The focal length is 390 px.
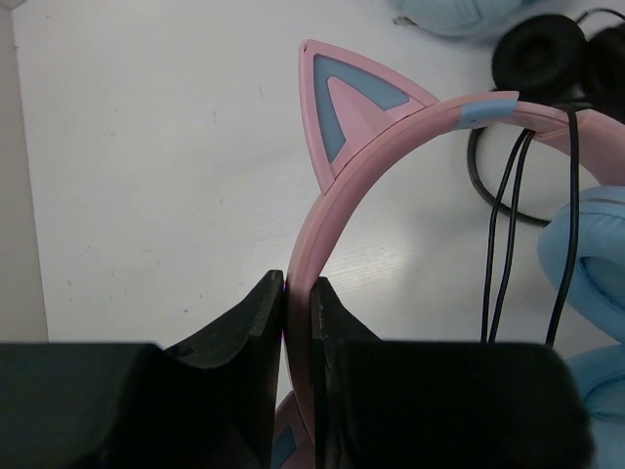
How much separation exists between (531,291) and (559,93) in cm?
16.7

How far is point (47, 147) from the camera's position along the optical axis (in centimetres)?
53.5

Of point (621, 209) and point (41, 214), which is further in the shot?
point (41, 214)

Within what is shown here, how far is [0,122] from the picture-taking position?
0.52 metres

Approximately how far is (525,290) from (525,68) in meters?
0.19

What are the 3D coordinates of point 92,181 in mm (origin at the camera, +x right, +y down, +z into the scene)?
(-291, -75, 502)

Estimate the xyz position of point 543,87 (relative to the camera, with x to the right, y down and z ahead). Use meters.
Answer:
(0.187, -0.122, 0.308)

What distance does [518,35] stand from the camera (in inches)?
12.59

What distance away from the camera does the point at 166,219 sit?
458 millimetres

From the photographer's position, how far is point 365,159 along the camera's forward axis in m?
0.13

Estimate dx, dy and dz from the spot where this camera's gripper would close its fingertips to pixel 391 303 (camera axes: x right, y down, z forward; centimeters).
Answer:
(8.1, 4.6, 21.8)

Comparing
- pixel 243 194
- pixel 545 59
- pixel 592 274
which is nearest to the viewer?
pixel 592 274

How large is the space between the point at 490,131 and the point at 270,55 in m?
0.26

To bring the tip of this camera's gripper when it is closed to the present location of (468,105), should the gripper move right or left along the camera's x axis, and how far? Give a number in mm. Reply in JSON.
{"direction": "right", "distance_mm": 61}

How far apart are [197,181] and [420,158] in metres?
0.25

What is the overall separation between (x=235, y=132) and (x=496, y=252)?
1.000 feet

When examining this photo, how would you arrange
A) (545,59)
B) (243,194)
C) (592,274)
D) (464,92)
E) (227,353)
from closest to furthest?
(227,353)
(592,274)
(545,59)
(464,92)
(243,194)

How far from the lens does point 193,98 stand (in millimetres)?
468

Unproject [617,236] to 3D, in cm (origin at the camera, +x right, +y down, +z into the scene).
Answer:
(11.8, 0.0, 14.7)

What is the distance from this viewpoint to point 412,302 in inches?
14.21

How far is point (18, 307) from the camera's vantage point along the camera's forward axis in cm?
46.8

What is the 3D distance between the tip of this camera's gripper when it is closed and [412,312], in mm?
239

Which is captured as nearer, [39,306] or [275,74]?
[275,74]

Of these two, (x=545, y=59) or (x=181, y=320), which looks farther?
(x=181, y=320)

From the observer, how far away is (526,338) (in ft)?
1.08

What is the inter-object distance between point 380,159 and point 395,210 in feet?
0.83

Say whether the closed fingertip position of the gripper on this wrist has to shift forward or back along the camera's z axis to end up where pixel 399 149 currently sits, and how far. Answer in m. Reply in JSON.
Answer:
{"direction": "back", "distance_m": 0.019}
